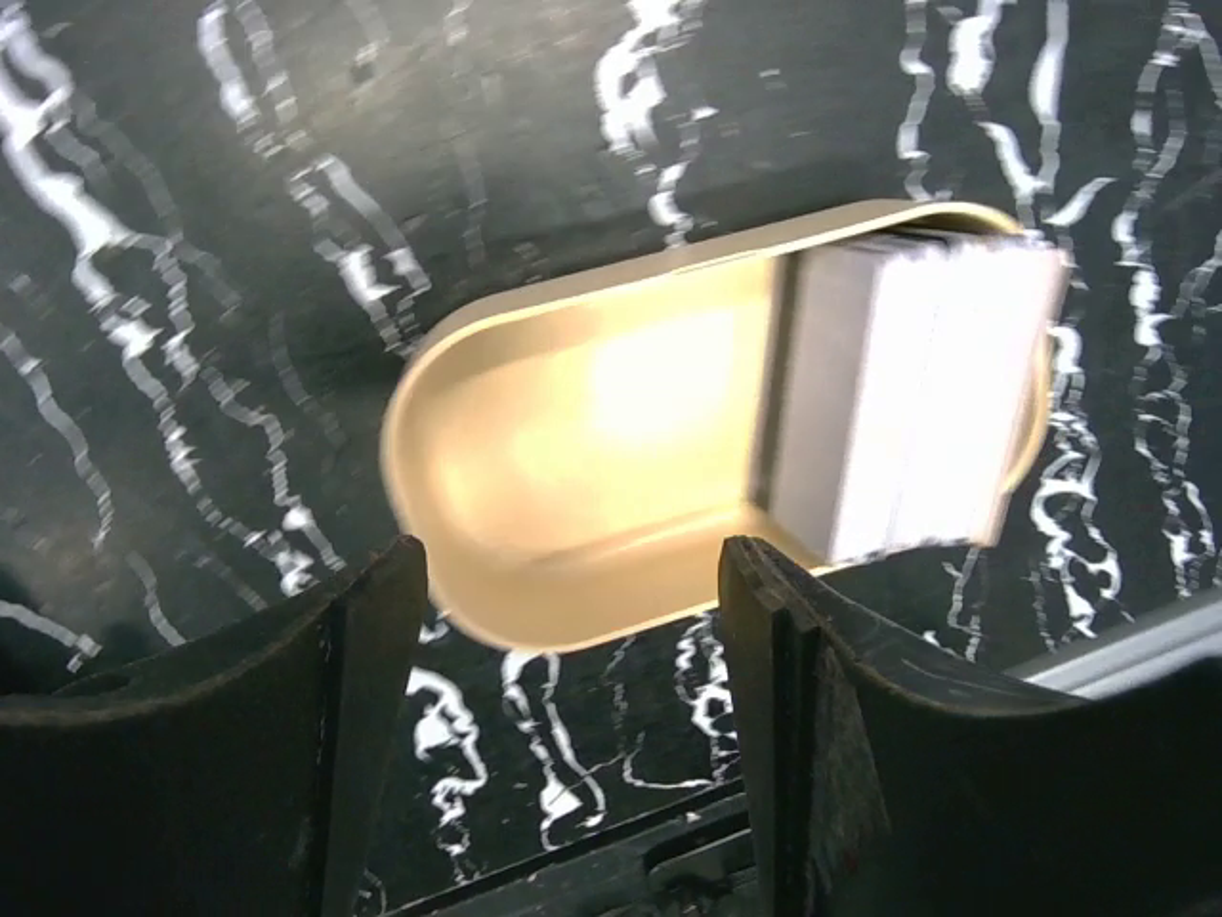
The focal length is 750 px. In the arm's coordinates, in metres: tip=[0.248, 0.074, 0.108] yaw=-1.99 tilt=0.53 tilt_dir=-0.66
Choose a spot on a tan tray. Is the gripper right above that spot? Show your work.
Tan tray: pixel (569, 430)
Where the gripper would land: (537, 414)
Gap right in the image ≈ 0.010 m
Gap up in the image ≈ -0.006 m
Image right, in the arm's axes = (cos(yaw), sin(yaw)) = (cos(-1.99), sin(-1.99)) = (-0.407, -0.913)
Image up, in the arm's axes = (-sin(yaw), cos(yaw)) = (0.913, -0.407)
Move = gap right * image right + gap up * image up = 0.010 * (-0.407, -0.913) + (-0.006) * (0.913, -0.407) = (-0.010, -0.007) m
Goal = tip + move = (0.248, 0.074) + (-0.010, -0.007) = (0.238, 0.067) m
Length of the move = sqrt((-0.010)^2 + (-0.007)^2) = 0.012 m
Lined up (within 0.02 m)? 0.012 < 0.02, so yes
